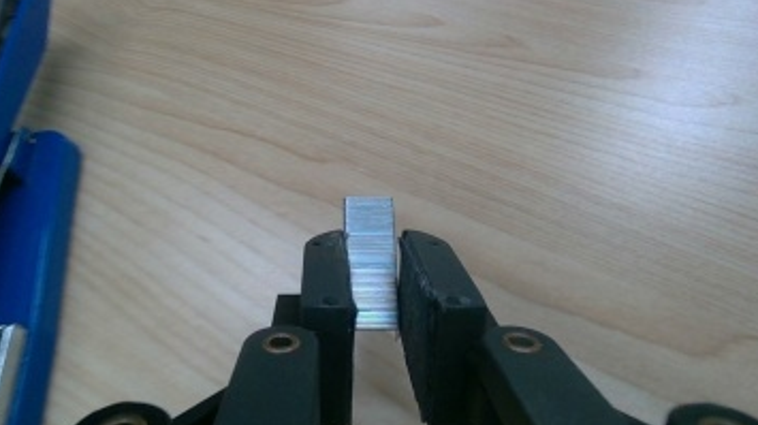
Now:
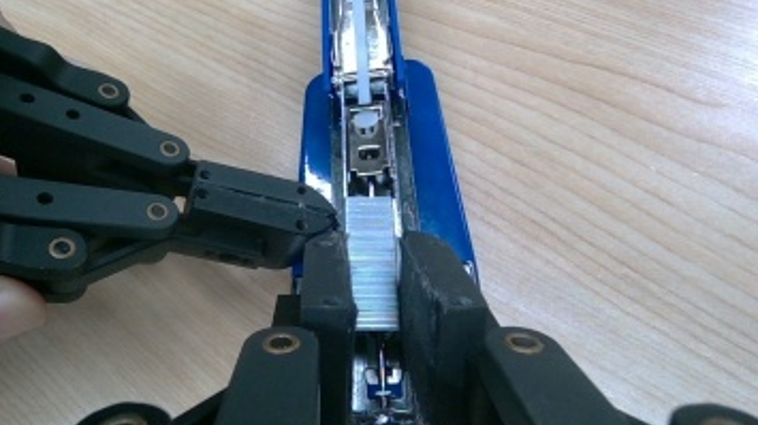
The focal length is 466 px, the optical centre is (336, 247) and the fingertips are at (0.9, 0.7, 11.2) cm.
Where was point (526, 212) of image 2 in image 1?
[127, 270]
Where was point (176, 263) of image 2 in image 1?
out of view
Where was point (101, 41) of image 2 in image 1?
out of view
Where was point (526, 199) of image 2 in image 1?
[132, 258]
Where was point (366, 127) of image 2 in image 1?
out of view
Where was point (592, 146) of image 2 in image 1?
[205, 202]
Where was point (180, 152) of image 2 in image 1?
out of view
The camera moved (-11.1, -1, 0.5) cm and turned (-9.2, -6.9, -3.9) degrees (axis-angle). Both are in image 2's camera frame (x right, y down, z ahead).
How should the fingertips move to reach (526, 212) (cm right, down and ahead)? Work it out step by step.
Match in image 1: (127, 270)
Lens distortion: small
With the camera's turn undone = (127, 270) rotated by (9.2, 6.9, 3.9) degrees = (192, 184)
Parallax in x = 192 − 526 = -334 px
Pixels from centre = 192 − 336 = -144 px
Depth = (focal length × move right − pixels from centre × move ahead) ÷ parallax = (466 × (-11.1) − (-144) × 0.5) ÷ (-334) = (-5172.6 − (-72)) ÷ (-334) = -5100.6 ÷ (-334) = 15.3 cm
Right of the camera = (x − centre x) × depth ÷ focal length = (526 − 336) × 15.3 ÷ 466 = 6.2 cm
Down from the camera = (y − centre y) × depth ÷ focal length = (212 − 247) × 15.3 ÷ 466 = -1.1 cm
From the fingertips = (right, down, depth) − fingertips = (6.2, -1.1, 15.3) − (0.9, 0.7, 11.2) = (5.3, -1.8, 4.1) cm
Between the fingers? no
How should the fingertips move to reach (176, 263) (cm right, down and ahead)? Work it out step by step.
Match in image 1: out of view, so can't triangulate
Depth ≈ 16.7 cm
Right of the camera = (x − centre x) × depth ÷ focal length = (176 − 336) × 16.7 ÷ 466 = -5.7 cm
Down from the camera = (y − centre y) × depth ÷ focal length = (263 − 247) × 16.7 ÷ 466 = 0.6 cm
From the fingertips = (right, down, depth) − fingertips = (-5.7, 0.6, 16.7) − (0.9, 0.7, 11.2) = (-6.6, -0.1, 5.5) cm
Between the fingers? no
